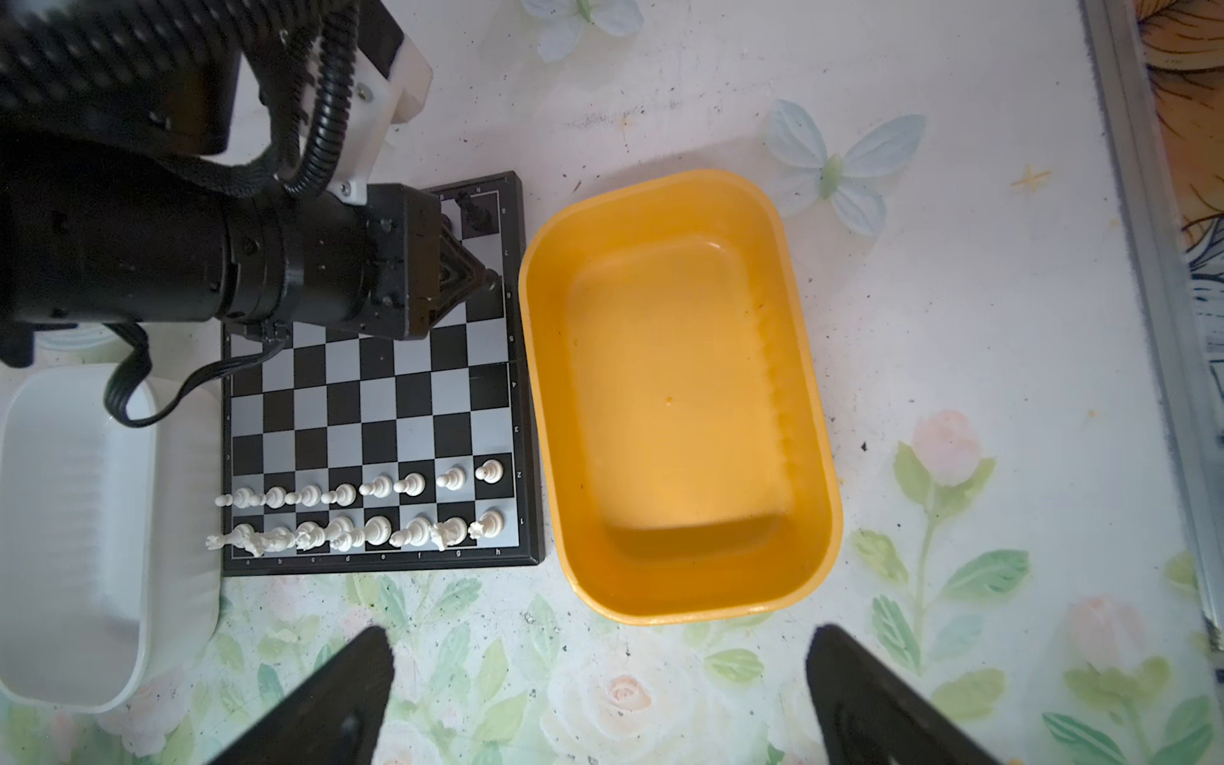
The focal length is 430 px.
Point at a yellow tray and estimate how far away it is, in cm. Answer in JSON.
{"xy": [695, 500], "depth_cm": 30.8}
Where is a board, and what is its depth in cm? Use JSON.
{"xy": [354, 407], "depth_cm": 34.9}
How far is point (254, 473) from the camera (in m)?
0.36
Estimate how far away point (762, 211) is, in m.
0.25
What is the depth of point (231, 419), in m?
0.37
